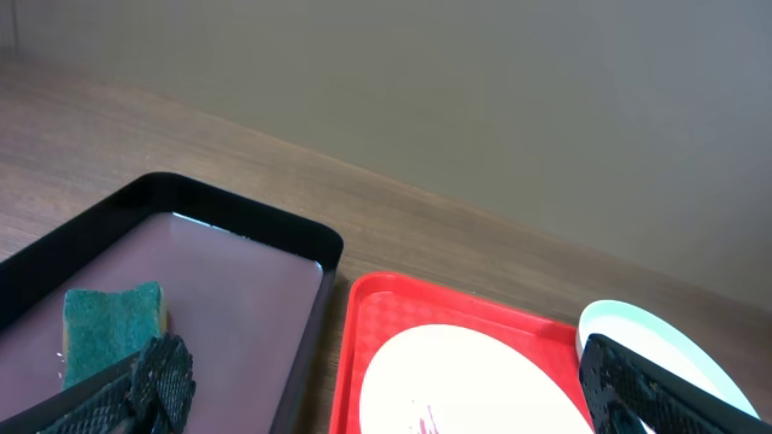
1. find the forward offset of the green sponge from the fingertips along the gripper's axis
112 millimeters
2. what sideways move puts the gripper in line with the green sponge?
Left 165 millimeters
